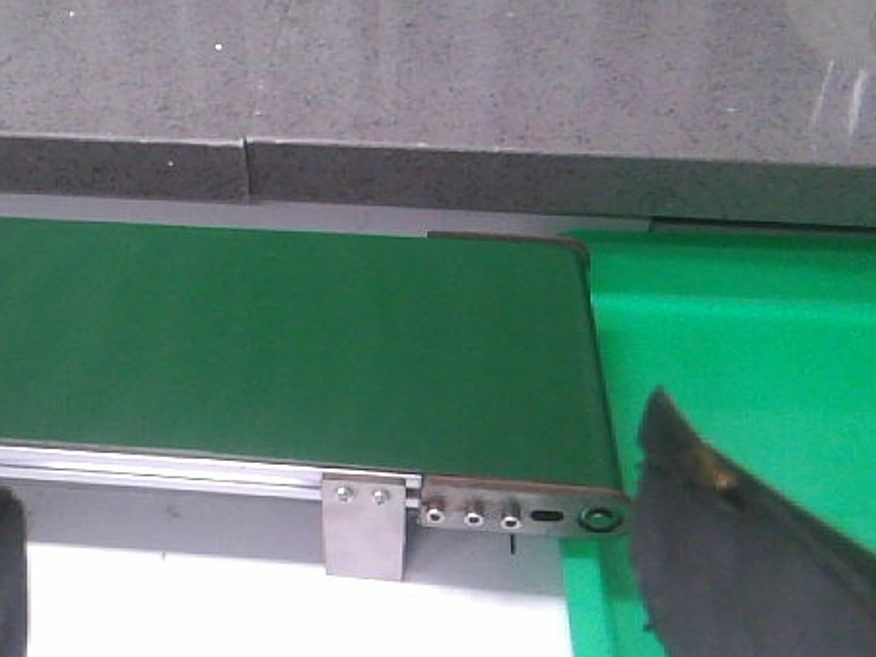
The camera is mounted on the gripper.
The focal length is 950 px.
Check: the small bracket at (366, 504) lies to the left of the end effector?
no

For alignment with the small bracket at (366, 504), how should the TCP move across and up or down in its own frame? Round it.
right: 2 cm / down: 16 cm

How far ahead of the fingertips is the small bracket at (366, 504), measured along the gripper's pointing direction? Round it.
23 cm

